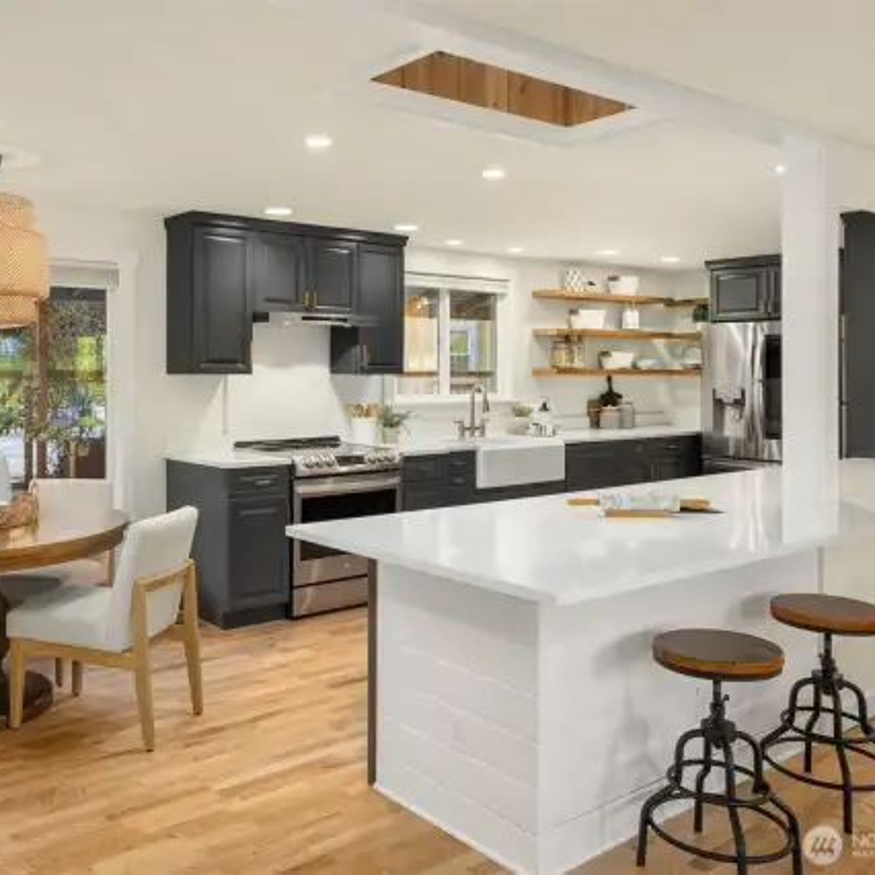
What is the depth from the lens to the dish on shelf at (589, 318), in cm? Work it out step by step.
Edges: (568, 317), (605, 319)
True span across the line of sight ≈ 30.1 cm
Span in the image = sqrt((605 - 568)^2 + (319 - 317)^2) = 37 px
Focal length ≈ 920 px
Depth = focal length * true span / span in the image = 920 * 30.1 / 37 = 748.4 cm
